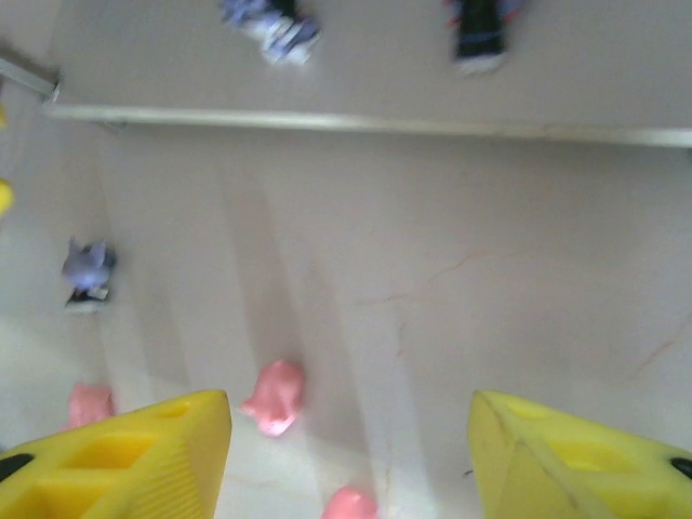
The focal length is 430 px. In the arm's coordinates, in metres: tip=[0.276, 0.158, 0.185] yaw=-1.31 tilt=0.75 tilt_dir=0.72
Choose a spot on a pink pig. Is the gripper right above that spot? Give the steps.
Pink pig: at (275, 404)
Where the gripper would land: (459, 367)
Offset right in the image ~ -0.112 m
Offset up in the image ~ -0.025 m
Image right, in the arm's axes = (cos(yaw), sin(yaw)) = (cos(-1.31), sin(-1.31)) = (0.258, -0.966)
Image up, in the arm's axes = (-sin(yaw), cos(yaw)) = (0.966, 0.258)
Move = offset right * image right + offset up * image up = -0.112 * (0.258, -0.966) + (-0.025) * (0.966, 0.258) = (-0.053, 0.102) m
Goal = tip + move = (0.276, 0.158) + (-0.053, 0.102) = (0.223, 0.260) m
Length of the move = sqrt((-0.053)**2 + 0.102**2) = 0.115 m
Lined up (within 0.02 m)? 0.115 >= 0.02, so no
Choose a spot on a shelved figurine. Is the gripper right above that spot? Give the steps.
Shelved figurine: at (287, 32)
Where the gripper would land: (459, 367)
Offset right in the image ~ -0.075 m
Offset up in the image ~ 0.186 m
Image right, in the arm's axes = (cos(yaw), sin(yaw)) = (cos(-1.31), sin(-1.31)) = (0.258, -0.966)
Image up, in the arm's axes = (-sin(yaw), cos(yaw)) = (0.966, 0.258)
Move = offset right * image right + offset up * image up = -0.075 * (0.258, -0.966) + 0.186 * (0.966, 0.258) = (0.160, 0.120) m
Goal = tip + move = (0.276, 0.158) + (0.160, 0.120) = (0.436, 0.278) m
Length of the move = sqrt(0.160**2 + 0.120**2) = 0.200 m
Lined up (within 0.02 m)? 0.200 >= 0.02, so no
